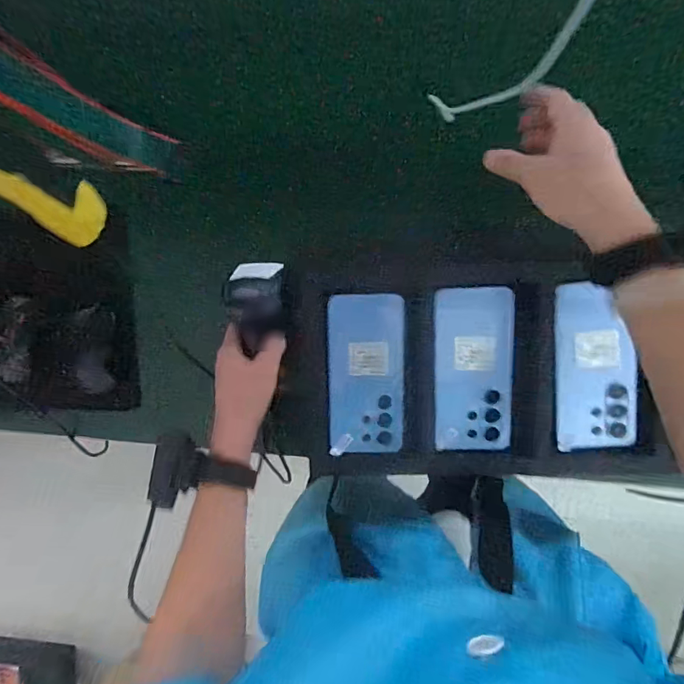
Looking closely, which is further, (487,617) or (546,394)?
(546,394)

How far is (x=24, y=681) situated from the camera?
50.74 inches

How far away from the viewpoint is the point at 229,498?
40.3 cm

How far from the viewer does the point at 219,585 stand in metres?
0.371

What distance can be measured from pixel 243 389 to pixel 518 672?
1.034 feet

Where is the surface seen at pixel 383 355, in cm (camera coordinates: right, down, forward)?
(4.2, 1.4, 48.2)

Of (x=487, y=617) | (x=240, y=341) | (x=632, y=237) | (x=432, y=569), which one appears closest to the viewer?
(x=487, y=617)

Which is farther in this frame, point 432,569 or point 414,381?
point 414,381

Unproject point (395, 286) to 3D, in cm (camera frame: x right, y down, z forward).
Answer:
(5.3, -5.7, 47.7)

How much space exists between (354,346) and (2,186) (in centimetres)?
32.0

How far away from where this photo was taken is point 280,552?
1.879 feet

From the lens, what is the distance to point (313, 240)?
0.475 meters

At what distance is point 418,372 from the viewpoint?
483 millimetres

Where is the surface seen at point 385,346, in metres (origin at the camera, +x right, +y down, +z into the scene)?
(0.044, 0.005, 0.480)

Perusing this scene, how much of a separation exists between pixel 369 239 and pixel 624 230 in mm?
224

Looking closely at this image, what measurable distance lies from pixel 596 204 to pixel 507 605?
0.965 feet

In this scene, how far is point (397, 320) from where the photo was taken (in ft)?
1.561

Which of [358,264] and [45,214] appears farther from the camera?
[358,264]

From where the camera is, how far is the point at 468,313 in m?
0.476

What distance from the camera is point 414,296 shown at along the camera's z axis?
475 millimetres

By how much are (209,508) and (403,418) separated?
0.704ft

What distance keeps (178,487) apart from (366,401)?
0.674 feet

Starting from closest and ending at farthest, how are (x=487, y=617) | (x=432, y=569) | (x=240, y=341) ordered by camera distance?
(x=487, y=617), (x=432, y=569), (x=240, y=341)
